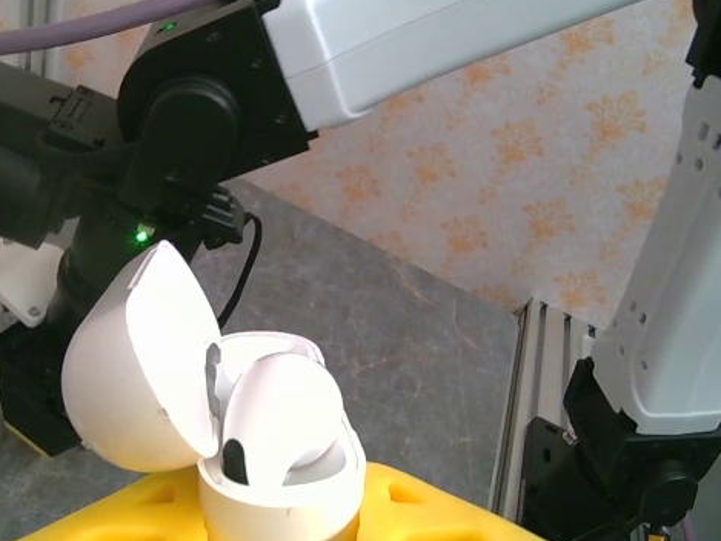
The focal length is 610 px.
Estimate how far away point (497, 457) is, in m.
0.499
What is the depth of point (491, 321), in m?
0.648
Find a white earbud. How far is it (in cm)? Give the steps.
Location: (285, 412)
Opposite edges: (228, 408), (335, 435)
Size in the image = sqrt((335 - 228)**2 + (435 - 408)**2) = 110 px
Physical size ~ 1.4 cm
Distance from the camera = focal length * physical size / size in the image = 610 * 1.4 / 110 = 7.8 cm
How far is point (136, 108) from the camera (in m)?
0.222
